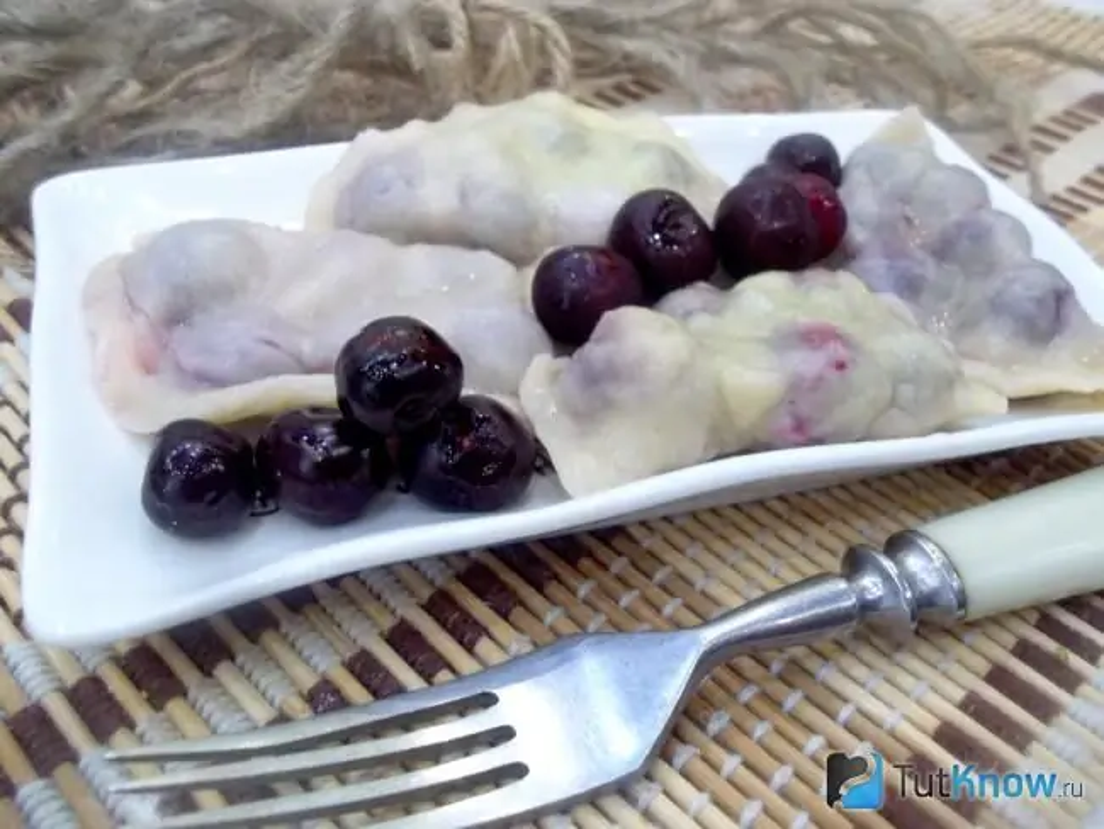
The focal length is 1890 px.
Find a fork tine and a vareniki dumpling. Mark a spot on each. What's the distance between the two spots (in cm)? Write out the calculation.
Fork tine: pixel (333, 756), depth ≈ 24.7 cm
Vareniki dumpling: pixel (743, 379), depth ≈ 28.9 cm
Offset across the image ≈ 7.6 cm
Depth offset = 28.9 - 24.7 = 4.2 cm
Distance = √(offset across the image² + depth offset²) = √(7.6² + 4.2²) = 8.7 cm
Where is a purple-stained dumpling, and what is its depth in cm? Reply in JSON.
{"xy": [282, 318], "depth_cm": 30.4}
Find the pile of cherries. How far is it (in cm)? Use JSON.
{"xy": [349, 445], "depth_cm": 27.4}
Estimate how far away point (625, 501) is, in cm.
27.4
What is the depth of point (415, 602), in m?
0.281
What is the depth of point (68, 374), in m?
0.294
